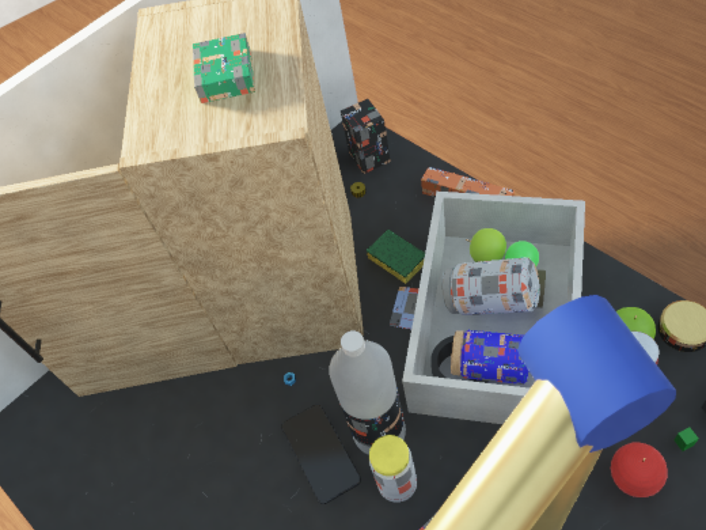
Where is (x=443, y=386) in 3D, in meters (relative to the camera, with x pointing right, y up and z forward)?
(0.137, -0.185, 1.106)

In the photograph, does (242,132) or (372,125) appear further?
(372,125)

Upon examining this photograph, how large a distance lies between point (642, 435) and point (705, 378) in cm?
14.9

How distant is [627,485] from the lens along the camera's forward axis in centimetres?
104.7

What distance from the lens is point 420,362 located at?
3.943 feet

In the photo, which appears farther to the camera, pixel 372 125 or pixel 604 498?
pixel 372 125

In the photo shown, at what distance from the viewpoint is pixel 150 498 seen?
1.199 m

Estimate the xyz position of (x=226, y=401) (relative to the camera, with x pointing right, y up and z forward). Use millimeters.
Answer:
(-221, -238, 1278)

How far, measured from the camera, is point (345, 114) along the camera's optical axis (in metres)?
1.464

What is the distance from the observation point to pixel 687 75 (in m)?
2.451

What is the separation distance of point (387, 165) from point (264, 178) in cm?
64.3

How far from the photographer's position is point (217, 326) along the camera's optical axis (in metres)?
1.207

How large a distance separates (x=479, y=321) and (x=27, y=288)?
730 millimetres

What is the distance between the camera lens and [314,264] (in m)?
1.088

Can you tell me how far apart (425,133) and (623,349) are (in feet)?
6.613

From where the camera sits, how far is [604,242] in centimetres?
212.2
